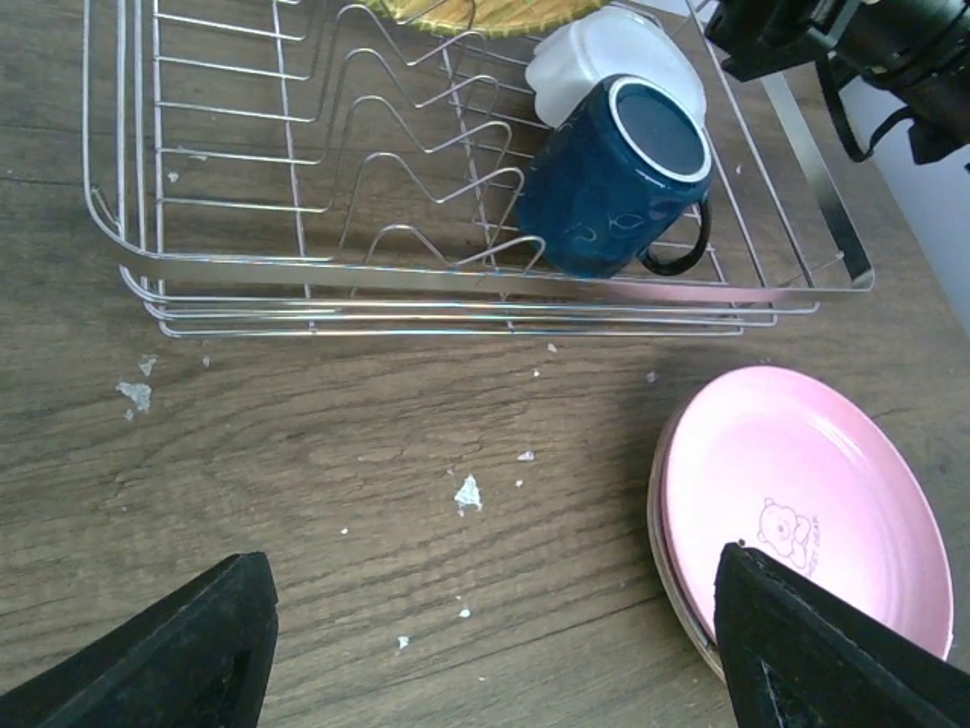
Query: If the robot picked up the pink plate at x=779, y=466, which horizontal direction would it need to carry it to reach the dark blue ceramic mug?
a) left b) right
Result: a
Query: Express, in the camera's frame, the shift needed to bring the pink plate at x=779, y=466 to the location of the handle at x=675, y=266: left/right, up/down, forward/back.
a) left 2 inches, then up 5 inches, then forward 0 inches b) left 2 inches, then down 5 inches, then forward 0 inches c) right 2 inches, then up 5 inches, then forward 0 inches d) right 2 inches, then down 5 inches, then forward 0 inches
Result: a
Query: To get to the dark blue ceramic mug, does the pink plate at x=779, y=466 need to travel up or down in the frame?
a) down b) up
Result: b
